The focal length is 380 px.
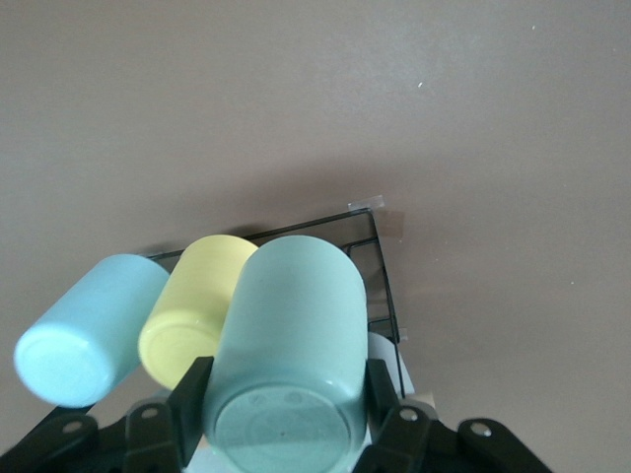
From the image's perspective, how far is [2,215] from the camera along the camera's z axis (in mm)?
363

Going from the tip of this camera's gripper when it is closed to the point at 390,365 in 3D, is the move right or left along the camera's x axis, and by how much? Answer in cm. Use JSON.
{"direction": "right", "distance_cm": 6.5}

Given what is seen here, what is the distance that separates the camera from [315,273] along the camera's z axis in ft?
0.537

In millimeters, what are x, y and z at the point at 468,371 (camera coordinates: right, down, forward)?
(147, 129, 369)

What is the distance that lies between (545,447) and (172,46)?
1.696ft

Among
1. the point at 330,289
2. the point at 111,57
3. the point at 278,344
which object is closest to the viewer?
the point at 278,344

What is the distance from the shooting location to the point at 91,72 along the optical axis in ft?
1.042

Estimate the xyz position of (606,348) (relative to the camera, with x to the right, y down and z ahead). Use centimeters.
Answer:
(26.8, 10.2, 35.1)

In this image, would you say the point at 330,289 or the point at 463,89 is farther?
the point at 463,89

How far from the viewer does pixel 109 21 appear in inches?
12.00

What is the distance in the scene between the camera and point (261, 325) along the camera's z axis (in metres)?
0.135

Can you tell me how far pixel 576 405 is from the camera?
0.370 metres

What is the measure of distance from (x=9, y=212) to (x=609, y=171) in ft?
1.756

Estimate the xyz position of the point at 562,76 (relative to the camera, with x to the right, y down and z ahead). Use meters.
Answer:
(0.187, -0.124, 0.289)

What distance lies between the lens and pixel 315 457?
0.414ft

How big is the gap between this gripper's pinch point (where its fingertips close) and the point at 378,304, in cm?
19.9

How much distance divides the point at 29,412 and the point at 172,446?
469 millimetres

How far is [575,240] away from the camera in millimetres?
325

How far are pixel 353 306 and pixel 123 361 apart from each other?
0.154m

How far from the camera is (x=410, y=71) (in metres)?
0.297

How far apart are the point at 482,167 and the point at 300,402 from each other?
0.870 feet

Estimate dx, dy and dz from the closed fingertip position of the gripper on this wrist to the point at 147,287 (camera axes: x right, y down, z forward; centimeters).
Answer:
(-10.8, -2.6, 10.0)

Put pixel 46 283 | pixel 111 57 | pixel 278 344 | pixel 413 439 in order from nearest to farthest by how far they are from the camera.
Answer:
pixel 413 439, pixel 278 344, pixel 111 57, pixel 46 283

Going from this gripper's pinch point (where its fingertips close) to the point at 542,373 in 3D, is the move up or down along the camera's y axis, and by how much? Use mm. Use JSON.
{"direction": "down", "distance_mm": 71}

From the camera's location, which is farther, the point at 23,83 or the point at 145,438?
the point at 23,83

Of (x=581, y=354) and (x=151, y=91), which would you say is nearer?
(x=151, y=91)

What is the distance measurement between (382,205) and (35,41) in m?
0.320
